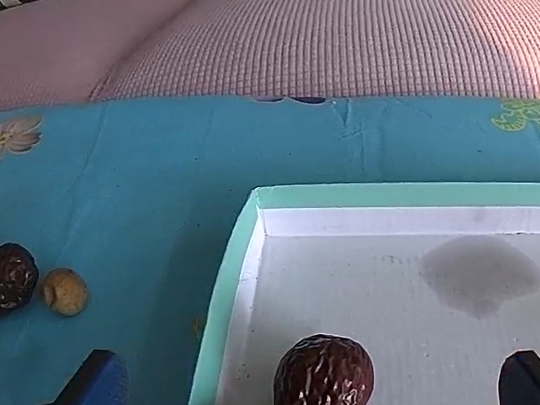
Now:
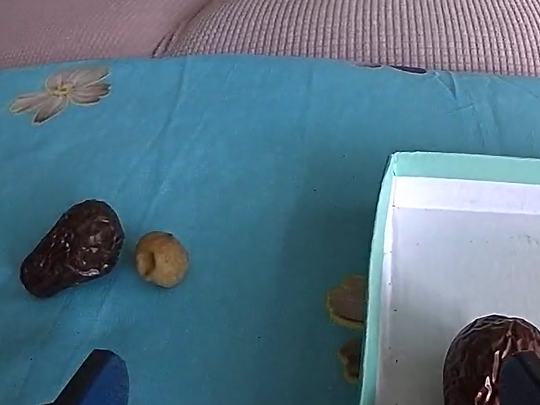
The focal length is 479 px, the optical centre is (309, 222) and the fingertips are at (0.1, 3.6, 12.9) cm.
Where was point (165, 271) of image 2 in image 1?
[65, 302]
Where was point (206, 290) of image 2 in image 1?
[100, 317]
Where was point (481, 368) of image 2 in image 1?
[294, 383]
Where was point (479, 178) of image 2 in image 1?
[343, 205]
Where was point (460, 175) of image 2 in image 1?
[324, 204]
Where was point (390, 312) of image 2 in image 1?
[246, 333]
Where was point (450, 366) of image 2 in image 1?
[276, 380]
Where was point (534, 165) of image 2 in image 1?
[400, 188]
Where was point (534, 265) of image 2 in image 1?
[393, 284]
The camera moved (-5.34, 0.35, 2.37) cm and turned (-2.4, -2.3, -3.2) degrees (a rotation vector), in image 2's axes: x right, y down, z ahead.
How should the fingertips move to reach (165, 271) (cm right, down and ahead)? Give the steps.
Match in image 1: (65, 302)
Lens distortion: too large to triangulate
Depth by eye ~ 19.4 cm
Right of the camera ~ -6.1 cm
Down from the camera ~ 2.1 cm
Offset = (right, down, depth) - fingertips = (-6.1, 2.1, 19.4) - (0.1, 3.6, 12.9) = (-6.2, -1.5, 6.5) cm
Between the fingers? no
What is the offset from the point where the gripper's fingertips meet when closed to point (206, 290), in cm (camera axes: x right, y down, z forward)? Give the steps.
Match in image 1: (100, 317)
Lens distortion: too large to triangulate
Depth by eye ~ 20.0 cm
Right of the camera = (x - centre x) * depth / focal length = (206 - 309) * 20.0 / 479 = -4.3 cm
Down from the camera = (y - centre y) * depth / focal length = (290 - 222) * 20.0 / 479 = 2.8 cm
Offset = (right, down, depth) - fingertips = (-4.3, 2.8, 20.0) - (0.1, 3.6, 12.9) = (-4.4, -0.8, 7.1) cm
Between the fingers? no
